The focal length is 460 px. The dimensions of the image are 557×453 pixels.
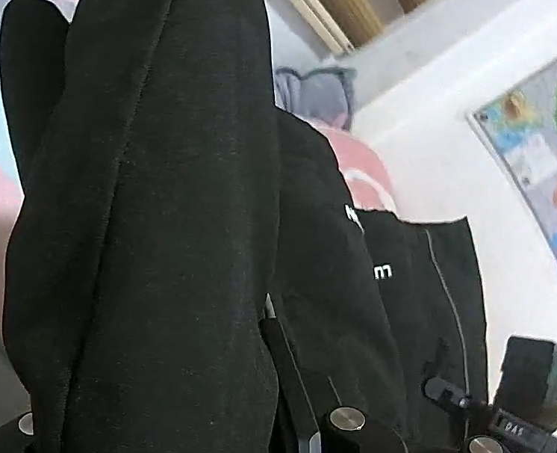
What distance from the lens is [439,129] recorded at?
4.352ft

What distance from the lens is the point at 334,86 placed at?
1.253 meters

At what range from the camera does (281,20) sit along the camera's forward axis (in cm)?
115.7

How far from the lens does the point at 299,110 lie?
1227 mm

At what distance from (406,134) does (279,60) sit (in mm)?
448

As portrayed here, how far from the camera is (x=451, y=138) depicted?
130.1 cm

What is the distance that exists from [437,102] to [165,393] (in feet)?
4.639

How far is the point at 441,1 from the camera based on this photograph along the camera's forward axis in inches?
47.52

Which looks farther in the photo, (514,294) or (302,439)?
(514,294)

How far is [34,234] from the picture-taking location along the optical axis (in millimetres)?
77

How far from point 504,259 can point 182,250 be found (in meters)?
1.237

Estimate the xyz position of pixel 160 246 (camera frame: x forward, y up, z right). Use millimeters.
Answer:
(77, -3, -20)

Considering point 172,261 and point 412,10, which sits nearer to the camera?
point 172,261

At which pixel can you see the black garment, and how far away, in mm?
(154, 163), 81 mm

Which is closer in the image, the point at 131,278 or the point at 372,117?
the point at 131,278

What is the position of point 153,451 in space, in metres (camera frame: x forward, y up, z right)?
(0.064, -0.035, -0.018)

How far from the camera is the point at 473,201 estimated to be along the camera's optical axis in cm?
122.4
